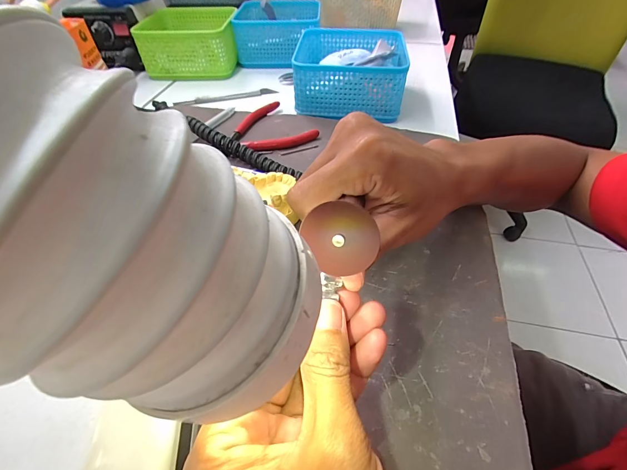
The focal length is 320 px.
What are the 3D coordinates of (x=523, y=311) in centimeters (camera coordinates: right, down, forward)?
(68.0, 24.8, 104.1)

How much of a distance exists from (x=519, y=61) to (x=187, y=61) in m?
1.29

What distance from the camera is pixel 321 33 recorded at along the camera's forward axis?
0.43 meters

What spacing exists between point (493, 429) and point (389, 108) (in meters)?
0.32

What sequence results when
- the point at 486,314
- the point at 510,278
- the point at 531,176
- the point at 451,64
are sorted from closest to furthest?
the point at 486,314 → the point at 531,176 → the point at 510,278 → the point at 451,64

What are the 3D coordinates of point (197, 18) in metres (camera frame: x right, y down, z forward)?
(-0.189, -0.353, 0.522)

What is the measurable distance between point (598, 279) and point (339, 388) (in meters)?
1.25

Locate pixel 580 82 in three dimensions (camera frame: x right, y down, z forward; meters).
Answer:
(0.912, -0.522, 1.099)

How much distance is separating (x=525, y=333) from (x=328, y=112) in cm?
103.4

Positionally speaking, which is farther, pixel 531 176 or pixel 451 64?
pixel 451 64

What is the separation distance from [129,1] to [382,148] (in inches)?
19.97

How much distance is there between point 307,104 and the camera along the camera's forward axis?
379 millimetres

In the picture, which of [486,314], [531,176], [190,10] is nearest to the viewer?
[486,314]

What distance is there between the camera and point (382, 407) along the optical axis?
0.17 meters

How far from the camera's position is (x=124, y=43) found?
0.47 meters

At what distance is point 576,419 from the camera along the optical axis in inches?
14.12

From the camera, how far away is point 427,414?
171 millimetres

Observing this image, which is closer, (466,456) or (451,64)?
(466,456)

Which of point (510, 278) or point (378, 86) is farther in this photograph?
point (510, 278)

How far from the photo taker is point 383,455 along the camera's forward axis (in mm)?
160

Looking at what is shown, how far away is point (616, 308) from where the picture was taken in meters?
0.98

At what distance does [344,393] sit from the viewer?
0.383 feet
